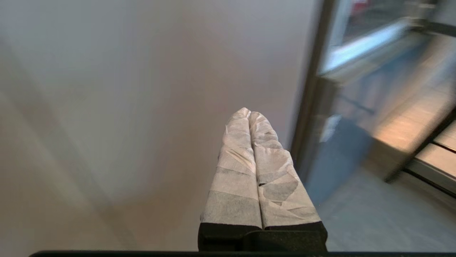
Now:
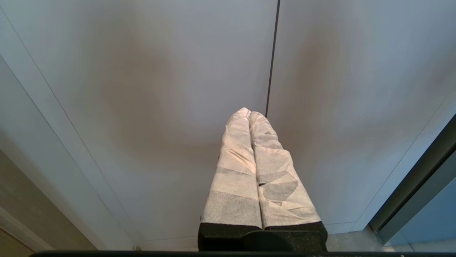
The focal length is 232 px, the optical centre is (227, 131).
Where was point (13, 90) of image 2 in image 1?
out of view
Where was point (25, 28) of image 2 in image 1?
out of view
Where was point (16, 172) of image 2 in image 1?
out of view
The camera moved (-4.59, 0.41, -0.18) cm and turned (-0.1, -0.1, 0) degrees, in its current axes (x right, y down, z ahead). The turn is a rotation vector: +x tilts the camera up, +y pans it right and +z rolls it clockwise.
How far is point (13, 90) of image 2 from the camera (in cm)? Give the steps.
In image 1: out of view, so can't triangulate
Estimated depth ≈ 46.2 cm
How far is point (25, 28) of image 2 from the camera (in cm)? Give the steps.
In image 1: out of view, so can't triangulate
Estimated depth ≈ 40.4 cm
